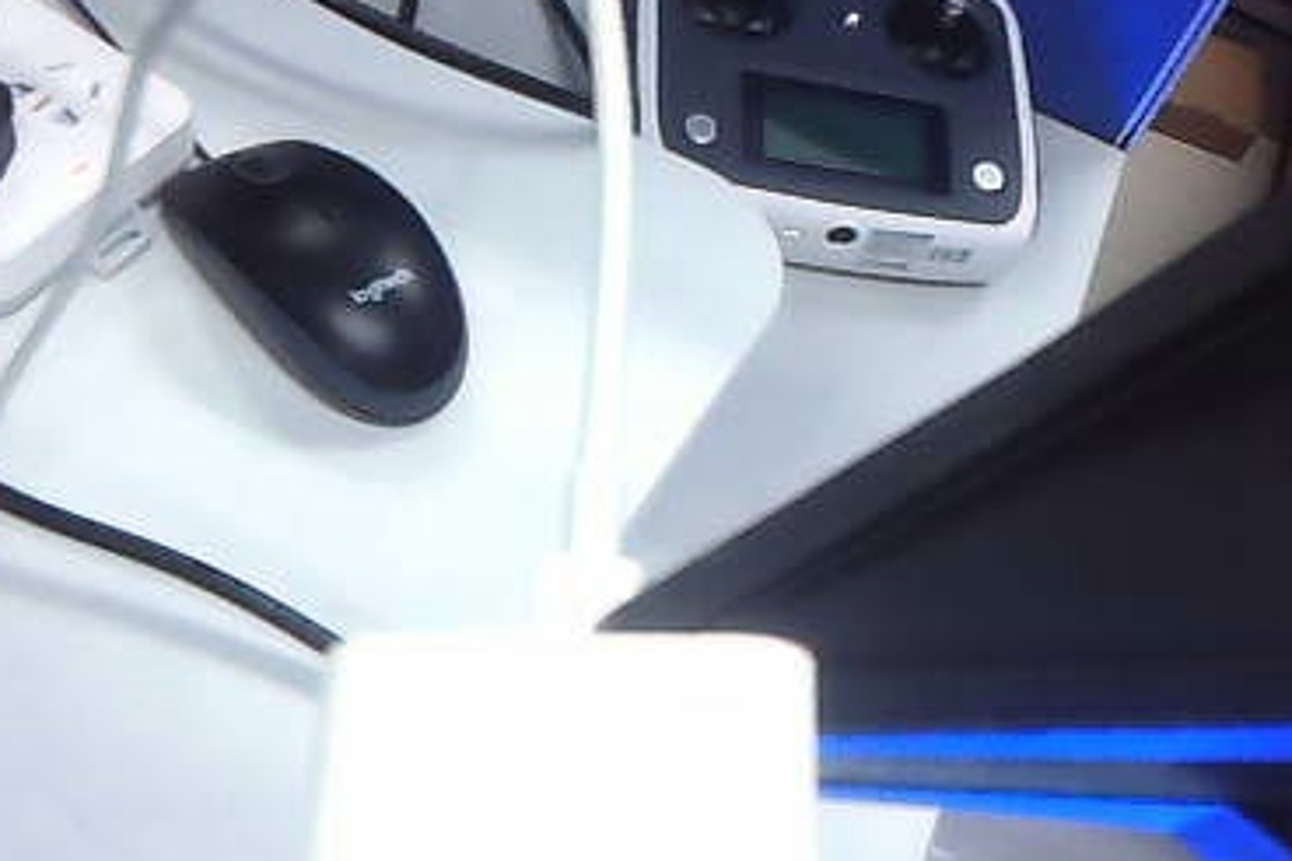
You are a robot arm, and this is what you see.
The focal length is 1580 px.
**Question:** Which border of the frame, left or right, lies furthest from the black mouse?
**Answer:** right

**Question:** Which side border of the image, left or right, has more space between it and the black mouse?
**Answer:** right

